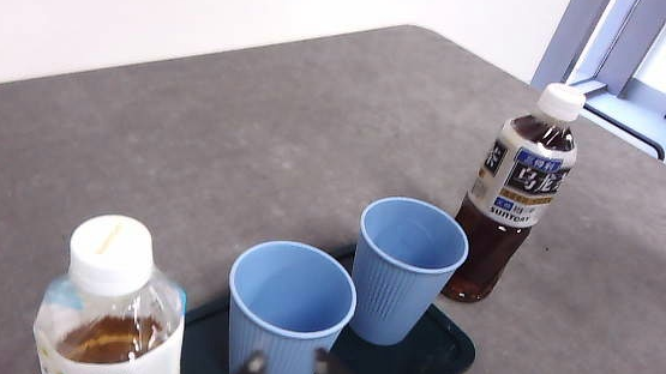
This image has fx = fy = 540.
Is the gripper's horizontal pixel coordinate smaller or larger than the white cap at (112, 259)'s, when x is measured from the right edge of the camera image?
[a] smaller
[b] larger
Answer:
a
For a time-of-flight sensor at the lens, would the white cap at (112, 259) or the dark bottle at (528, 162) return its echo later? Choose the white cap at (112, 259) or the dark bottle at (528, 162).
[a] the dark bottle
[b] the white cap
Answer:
a
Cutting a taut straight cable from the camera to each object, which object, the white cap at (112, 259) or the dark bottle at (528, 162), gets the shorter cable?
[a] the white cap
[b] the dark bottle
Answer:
a
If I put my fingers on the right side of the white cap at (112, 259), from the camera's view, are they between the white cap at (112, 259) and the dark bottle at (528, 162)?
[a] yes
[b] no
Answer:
a
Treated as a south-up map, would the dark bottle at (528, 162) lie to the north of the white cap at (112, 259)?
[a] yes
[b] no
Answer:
b
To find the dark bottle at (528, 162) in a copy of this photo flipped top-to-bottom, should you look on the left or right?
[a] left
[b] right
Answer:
b
